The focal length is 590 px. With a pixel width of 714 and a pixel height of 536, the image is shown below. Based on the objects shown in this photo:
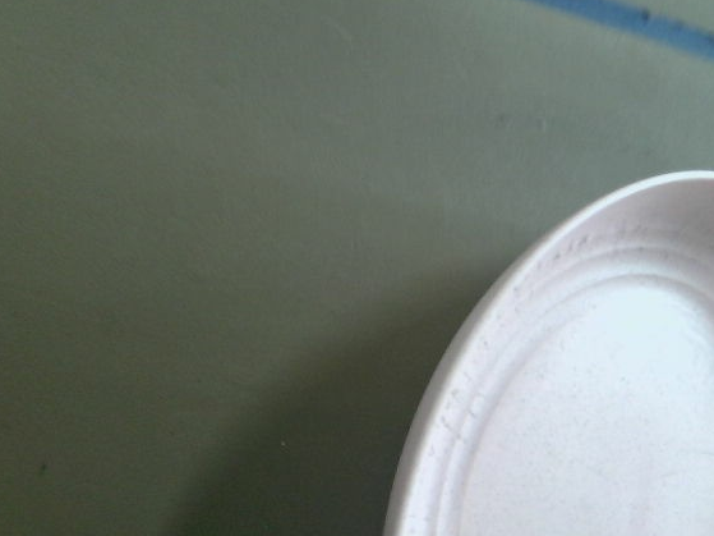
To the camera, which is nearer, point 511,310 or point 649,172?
point 511,310

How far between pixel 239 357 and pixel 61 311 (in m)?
0.06

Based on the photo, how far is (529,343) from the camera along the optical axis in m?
0.20

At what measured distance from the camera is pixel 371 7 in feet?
0.67

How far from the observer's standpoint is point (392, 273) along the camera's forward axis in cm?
21.0

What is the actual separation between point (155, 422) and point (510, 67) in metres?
0.17

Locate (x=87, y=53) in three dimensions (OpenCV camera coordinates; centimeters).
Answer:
(-8.4, -6.7, 18.5)

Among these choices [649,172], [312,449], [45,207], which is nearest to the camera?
[45,207]

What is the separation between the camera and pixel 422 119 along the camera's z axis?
210 mm

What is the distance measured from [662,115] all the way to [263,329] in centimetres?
17.1

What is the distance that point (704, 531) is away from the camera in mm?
224

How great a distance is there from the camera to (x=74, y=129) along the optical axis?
18.5cm

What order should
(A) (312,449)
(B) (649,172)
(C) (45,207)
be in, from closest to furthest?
(C) (45,207), (A) (312,449), (B) (649,172)

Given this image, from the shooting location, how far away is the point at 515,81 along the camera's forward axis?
21.7 cm

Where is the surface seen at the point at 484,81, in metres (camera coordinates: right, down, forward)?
(0.045, -0.066, 0.215)

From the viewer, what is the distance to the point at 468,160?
0.704ft

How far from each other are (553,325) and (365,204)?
7.5cm

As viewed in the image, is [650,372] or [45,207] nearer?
[45,207]

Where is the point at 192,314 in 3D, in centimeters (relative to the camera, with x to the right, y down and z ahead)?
(-5.4, 1.5, 19.5)

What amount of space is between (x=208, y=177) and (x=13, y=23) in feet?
0.24

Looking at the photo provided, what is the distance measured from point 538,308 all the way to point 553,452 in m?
0.05

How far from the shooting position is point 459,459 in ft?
0.61
